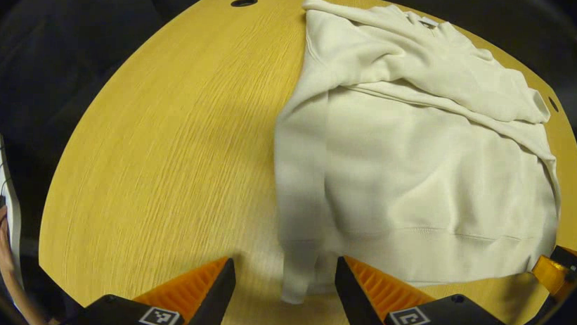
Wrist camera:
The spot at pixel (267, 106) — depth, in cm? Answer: 20.1 centimetres
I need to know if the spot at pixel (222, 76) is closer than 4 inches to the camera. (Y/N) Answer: N
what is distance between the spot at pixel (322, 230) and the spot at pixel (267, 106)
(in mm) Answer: 131 millimetres
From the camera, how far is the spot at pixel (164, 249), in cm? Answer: 15.5 centimetres
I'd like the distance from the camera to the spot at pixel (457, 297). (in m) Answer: 0.060 metres
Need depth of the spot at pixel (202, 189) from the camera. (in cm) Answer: 17.4 centimetres
